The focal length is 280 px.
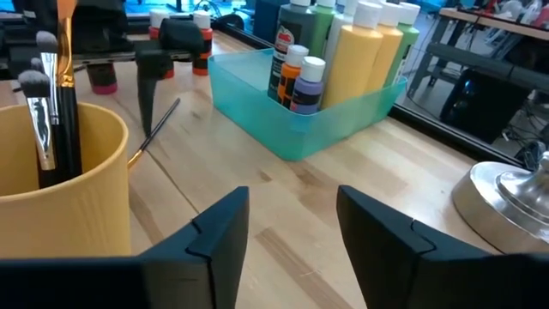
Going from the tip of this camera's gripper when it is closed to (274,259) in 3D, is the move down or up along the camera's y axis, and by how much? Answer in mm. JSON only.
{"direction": "down", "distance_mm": 67}

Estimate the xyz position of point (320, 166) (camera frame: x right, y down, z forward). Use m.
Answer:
(0.056, 0.017, 0.328)

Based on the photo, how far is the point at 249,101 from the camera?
1.083 feet

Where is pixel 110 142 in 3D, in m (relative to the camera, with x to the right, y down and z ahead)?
(-0.099, -0.006, 0.168)

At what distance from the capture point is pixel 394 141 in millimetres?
401

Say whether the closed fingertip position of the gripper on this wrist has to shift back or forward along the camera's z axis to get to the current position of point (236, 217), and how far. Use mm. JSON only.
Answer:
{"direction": "back", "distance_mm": 30}

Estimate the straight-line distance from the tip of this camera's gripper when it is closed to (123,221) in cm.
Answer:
10.5

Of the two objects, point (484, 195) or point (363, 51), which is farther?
point (363, 51)

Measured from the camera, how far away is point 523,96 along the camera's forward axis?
6.839 ft

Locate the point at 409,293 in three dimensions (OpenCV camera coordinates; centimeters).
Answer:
(3.1, 3.2, 6.3)

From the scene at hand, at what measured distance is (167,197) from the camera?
0.256 metres

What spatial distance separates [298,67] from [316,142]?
101 mm

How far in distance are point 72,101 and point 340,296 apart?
21.8 centimetres

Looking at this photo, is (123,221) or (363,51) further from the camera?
(363,51)

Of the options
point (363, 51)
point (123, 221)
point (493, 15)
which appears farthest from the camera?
point (493, 15)

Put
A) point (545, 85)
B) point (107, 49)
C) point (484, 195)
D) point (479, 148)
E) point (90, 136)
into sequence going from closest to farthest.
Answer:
1. point (90, 136)
2. point (107, 49)
3. point (484, 195)
4. point (479, 148)
5. point (545, 85)

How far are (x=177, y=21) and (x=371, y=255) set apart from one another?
0.888ft

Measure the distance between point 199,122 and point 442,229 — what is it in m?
0.303

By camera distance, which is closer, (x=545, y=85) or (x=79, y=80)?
(x=79, y=80)

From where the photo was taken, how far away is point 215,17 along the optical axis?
0.735 metres

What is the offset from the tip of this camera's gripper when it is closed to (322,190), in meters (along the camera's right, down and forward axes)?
(0.042, 0.023, 0.185)

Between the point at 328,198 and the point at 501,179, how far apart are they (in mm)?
182

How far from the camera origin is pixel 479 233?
27.2 cm

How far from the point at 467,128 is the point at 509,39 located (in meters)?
1.084

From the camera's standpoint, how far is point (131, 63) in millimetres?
485

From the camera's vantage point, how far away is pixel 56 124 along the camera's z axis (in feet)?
0.505

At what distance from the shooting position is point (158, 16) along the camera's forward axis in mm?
404
